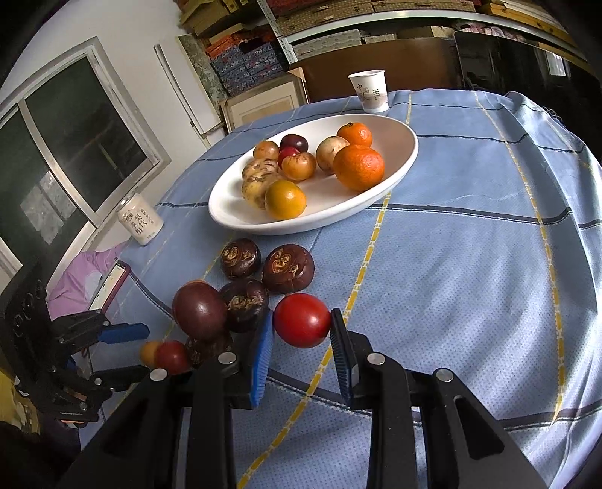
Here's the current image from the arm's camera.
Estimate the camera's range to the point at <219, 65>.
1.168 m
Tell me how much more distant the point at <339, 116> is than the point at <344, 418>.
0.204 m
Which is at a greater distance from the camera, the point at <399, 322> or the point at <403, 140>?
the point at <403, 140>
Which sits closer to the camera, the point at <239, 100> or the point at <326, 430>, in this frame?
the point at <326, 430>
Length of the straight line joining the point at <344, 418> and the point at <403, 140>?
0.266 m
Using depth, how far is the point at <326, 430> from the point at <339, 116>?
0.381 m
